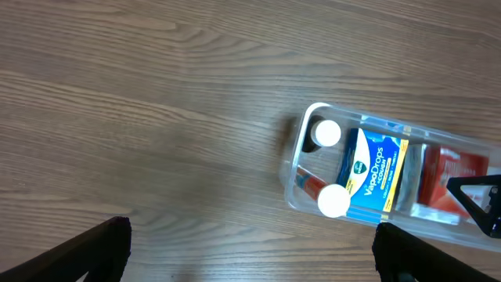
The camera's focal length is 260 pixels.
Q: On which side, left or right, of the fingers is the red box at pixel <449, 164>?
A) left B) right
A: B
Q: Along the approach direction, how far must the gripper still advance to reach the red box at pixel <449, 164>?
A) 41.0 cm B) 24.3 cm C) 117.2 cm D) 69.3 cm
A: B
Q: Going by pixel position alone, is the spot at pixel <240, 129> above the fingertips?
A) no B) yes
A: B
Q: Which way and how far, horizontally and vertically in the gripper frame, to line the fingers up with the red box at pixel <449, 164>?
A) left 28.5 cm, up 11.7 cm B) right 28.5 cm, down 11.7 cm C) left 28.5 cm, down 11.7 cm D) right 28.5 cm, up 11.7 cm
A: B
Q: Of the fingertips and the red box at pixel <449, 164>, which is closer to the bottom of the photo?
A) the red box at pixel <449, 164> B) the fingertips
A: B
